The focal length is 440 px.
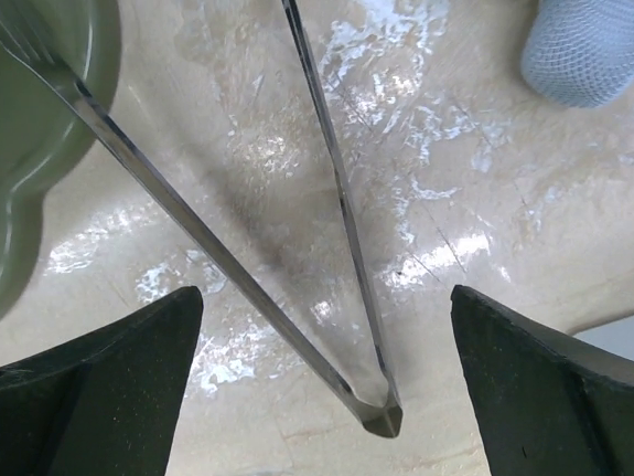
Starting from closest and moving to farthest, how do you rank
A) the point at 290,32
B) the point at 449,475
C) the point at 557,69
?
the point at 557,69, the point at 290,32, the point at 449,475

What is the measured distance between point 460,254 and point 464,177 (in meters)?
0.038

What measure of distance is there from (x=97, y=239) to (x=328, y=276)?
11.3 centimetres

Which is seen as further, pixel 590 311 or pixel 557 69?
pixel 590 311

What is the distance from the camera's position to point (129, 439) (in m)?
0.098

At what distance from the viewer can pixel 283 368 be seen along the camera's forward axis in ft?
0.743

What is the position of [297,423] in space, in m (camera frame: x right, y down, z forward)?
(-0.011, 0.101, 0.234)

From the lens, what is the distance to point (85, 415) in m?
0.081

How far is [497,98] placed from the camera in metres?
0.197

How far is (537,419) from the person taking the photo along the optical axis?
0.289 feet

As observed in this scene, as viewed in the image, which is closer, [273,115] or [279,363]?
[273,115]

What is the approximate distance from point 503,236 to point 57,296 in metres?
0.223

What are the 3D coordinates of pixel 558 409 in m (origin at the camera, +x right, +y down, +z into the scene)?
(0.046, 0.033, 0.080)

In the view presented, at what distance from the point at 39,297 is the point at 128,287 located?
45 mm

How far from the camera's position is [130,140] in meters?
0.201

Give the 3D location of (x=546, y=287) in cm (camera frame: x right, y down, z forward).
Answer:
(11.7, 2.5, 21.7)

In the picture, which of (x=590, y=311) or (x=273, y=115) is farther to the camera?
(x=590, y=311)

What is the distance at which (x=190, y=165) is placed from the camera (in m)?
0.204

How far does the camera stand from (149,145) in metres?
0.202

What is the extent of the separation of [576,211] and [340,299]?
124 mm

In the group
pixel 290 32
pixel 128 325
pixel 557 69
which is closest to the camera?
pixel 128 325

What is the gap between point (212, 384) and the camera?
22.9 centimetres

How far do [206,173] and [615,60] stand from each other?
171 mm
